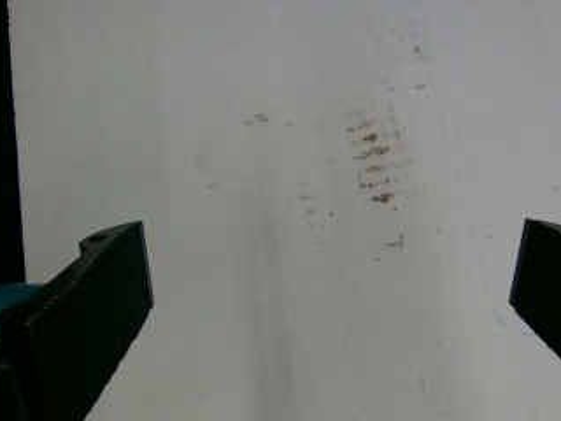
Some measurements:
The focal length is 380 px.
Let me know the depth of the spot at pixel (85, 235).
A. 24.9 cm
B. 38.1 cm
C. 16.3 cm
A

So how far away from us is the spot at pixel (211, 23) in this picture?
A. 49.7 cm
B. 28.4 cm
B

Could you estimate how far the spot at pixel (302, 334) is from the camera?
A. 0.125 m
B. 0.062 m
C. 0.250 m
C

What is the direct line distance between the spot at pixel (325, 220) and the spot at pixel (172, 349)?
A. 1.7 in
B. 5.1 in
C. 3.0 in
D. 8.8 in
B

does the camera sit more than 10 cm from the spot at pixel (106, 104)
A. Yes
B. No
A

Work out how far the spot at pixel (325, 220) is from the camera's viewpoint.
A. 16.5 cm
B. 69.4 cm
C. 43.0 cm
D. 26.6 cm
D

